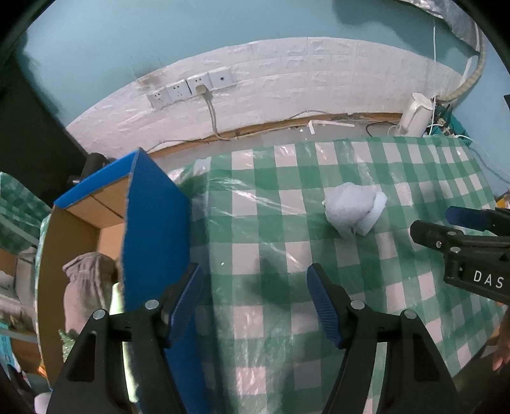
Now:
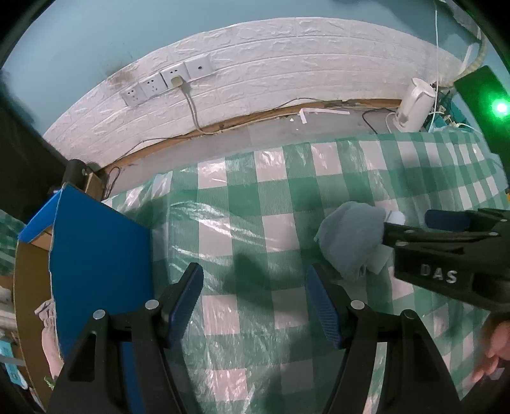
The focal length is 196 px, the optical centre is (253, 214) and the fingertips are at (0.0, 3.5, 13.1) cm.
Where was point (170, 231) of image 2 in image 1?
[209, 197]
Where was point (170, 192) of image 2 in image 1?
[209, 171]
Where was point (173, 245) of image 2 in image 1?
[212, 207]
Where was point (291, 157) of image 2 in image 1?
[301, 151]
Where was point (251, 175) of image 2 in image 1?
[271, 162]
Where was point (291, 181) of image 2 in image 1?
[300, 168]
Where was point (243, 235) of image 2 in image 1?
[265, 202]
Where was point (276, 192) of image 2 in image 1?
[289, 174]
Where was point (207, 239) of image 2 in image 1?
[238, 203]
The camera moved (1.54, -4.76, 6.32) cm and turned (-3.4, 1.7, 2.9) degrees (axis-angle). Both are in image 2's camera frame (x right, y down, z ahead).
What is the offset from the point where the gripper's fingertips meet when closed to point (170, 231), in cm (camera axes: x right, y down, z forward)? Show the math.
In image 1: (209, 197)
Lens distortion: small
Corrected for the turn = (209, 197) rotated by (3.4, -1.7, -2.9) degrees = (201, 187)
Disparity in y = 187 − 231 = -44 px
Pixels from centre = 187 − 214 = -27 px
Depth = (focal length × move down − pixels from centre × move ahead) ÷ disparity = (196 × (-4.76) − (-27) × 6.32) ÷ (-44) = (-932.96 − (-170.64)) ÷ (-44) = -762.32 ÷ (-44) = 17.3 cm
Right of the camera ≈ -7.9 cm
Down from the camera ≈ 1.6 cm
Offset = (right, down, depth) − fingertips = (-7.9, 1.6, 17.3) − (0.0, 3.5, 13.1) = (-7.9, -1.9, 4.2) cm
If I closed now, would that point be between the fingertips? no
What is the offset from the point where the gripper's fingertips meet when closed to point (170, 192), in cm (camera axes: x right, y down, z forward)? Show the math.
In image 1: (209, 171)
Lens distortion: small
Corrected for the turn = (209, 171) rotated by (3.4, -1.7, -2.9) degrees = (200, 161)
Disparity in y = 161 − 192 = -31 px
Pixels from centre = 161 − 214 = -53 px
Depth = (focal length × move down − pixels from centre × move ahead) ÷ disparity = (196 × (-4.76) − (-53) × 6.32) ÷ (-31) = (-932.96 − (-334.96)) ÷ (-31) = -598 ÷ (-31) = 19.3 cm
Right of the camera ≈ -8.8 cm
Down from the camera ≈ -2.3 cm
Offset = (right, down, depth) − fingertips = (-8.8, -2.3, 19.3) − (0.0, 3.5, 13.1) = (-8.8, -5.8, 6.2) cm
If I closed now, would that point be between the fingertips? no
